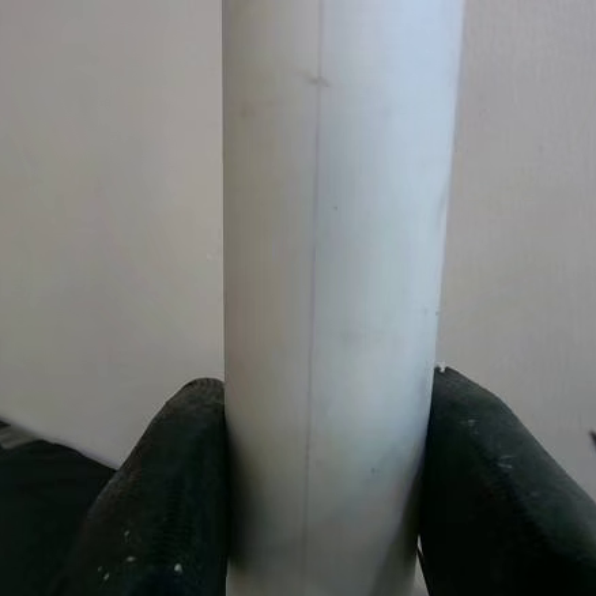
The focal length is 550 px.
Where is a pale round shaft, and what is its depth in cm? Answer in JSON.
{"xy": [340, 87], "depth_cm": 6.4}
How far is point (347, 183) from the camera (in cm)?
6.5
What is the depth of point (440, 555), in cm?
7.5
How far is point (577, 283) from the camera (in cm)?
31.1
